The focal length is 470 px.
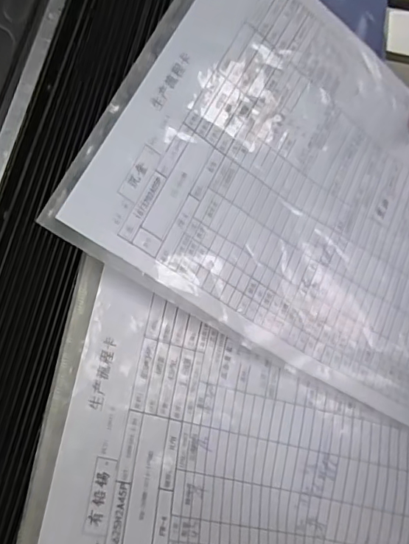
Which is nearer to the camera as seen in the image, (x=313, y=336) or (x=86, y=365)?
(x=86, y=365)

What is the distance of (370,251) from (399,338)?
0.057 meters

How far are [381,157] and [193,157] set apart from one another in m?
0.138

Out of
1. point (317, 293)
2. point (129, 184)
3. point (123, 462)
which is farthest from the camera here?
point (317, 293)

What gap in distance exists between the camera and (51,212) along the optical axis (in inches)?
9.13

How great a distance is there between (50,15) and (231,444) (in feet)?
1.142

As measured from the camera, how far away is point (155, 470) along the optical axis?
22.8 centimetres

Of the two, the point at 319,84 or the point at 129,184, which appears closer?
the point at 129,184

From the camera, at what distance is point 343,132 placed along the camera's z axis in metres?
0.324

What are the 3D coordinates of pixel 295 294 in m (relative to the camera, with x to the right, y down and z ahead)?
(0.053, 0.015, 0.283)

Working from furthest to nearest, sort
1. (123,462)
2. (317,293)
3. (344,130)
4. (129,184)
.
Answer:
(344,130)
(317,293)
(129,184)
(123,462)

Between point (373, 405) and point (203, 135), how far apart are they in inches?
7.26

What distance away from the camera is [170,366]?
0.253 meters

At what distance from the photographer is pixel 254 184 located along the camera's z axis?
0.951 feet

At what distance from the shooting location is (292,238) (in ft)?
0.956

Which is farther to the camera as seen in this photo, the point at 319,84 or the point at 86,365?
the point at 319,84

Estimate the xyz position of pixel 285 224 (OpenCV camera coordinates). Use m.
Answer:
(0.048, -0.026, 0.292)

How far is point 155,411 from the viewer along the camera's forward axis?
0.240m

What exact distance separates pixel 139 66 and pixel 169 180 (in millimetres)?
64

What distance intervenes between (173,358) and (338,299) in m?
0.108

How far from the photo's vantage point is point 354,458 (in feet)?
0.874

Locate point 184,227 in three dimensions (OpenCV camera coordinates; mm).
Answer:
(-12, -22, 262)

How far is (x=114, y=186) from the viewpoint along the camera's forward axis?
0.823 feet
